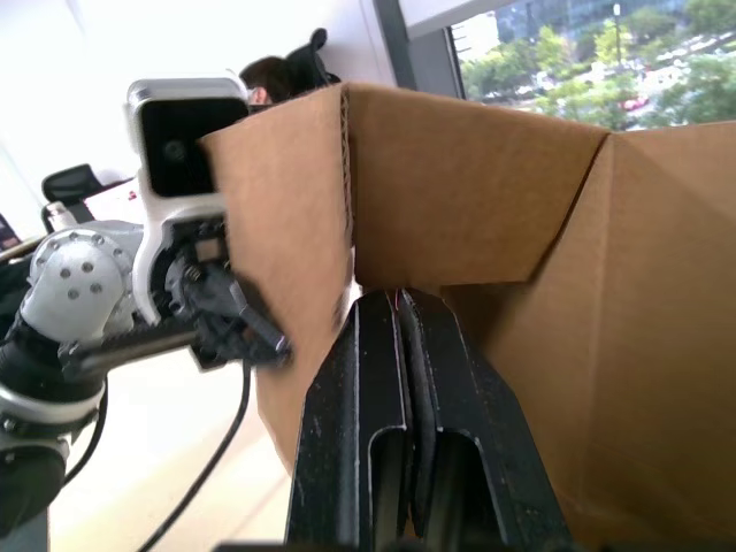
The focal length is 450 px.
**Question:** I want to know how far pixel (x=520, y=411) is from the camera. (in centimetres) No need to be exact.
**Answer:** 6 centimetres.

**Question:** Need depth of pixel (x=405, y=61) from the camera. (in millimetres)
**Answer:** About 987 millimetres.

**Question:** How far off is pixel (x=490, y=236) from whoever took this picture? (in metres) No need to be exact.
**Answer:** 0.10 metres or so.

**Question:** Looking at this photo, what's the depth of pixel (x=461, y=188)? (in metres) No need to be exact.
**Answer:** Roughly 0.09 metres from the viewpoint.

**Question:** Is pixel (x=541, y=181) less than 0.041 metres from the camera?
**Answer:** no

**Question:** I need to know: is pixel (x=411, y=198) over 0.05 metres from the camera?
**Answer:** yes

